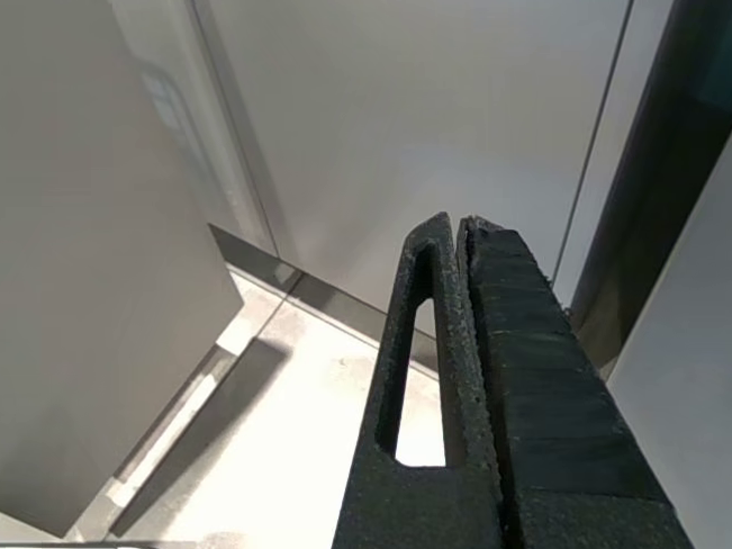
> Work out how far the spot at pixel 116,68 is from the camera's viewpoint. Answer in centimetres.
about 53.0 centimetres
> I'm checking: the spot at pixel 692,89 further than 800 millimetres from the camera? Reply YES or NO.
NO
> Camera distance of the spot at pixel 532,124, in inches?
about 18.0 inches
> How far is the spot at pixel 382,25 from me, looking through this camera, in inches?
about 17.9 inches
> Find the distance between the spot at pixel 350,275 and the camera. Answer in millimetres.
about 783 millimetres
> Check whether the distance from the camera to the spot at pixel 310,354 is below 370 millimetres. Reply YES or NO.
NO
